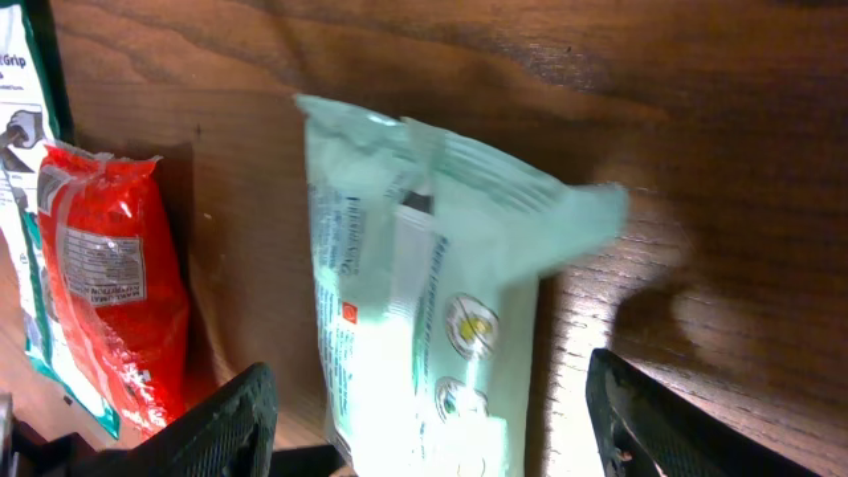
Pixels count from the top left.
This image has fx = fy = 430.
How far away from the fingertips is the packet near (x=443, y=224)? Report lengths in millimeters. It measures 39 mm.
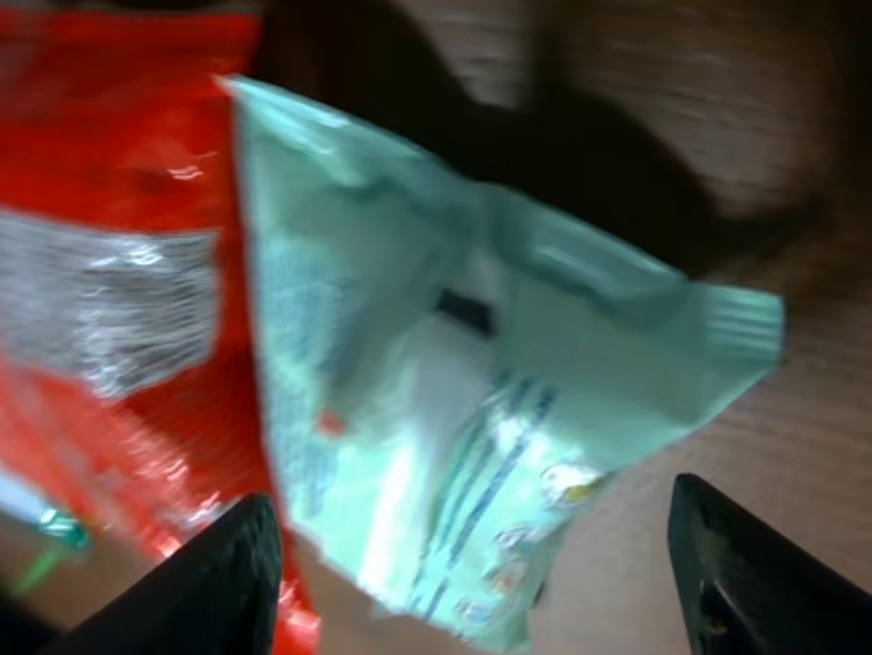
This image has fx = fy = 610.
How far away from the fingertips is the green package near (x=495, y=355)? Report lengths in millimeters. It measures 32 mm.
